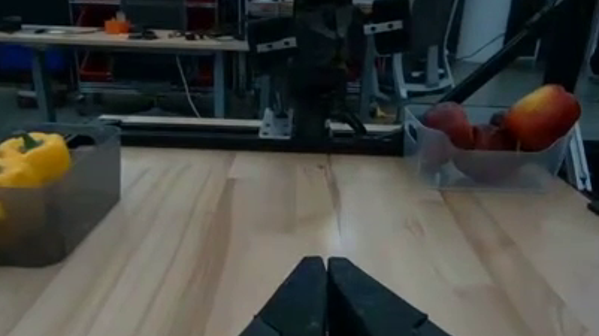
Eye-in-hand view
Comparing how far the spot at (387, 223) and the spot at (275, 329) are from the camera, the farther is the spot at (387, 223).
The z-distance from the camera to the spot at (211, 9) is 360.7 centimeters.
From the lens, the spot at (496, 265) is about 46.2 centimeters away.
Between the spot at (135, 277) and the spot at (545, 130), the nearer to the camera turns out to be the spot at (135, 277).
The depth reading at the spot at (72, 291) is 39.2 centimeters.
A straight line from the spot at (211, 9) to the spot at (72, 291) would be 348.4 centimeters long.
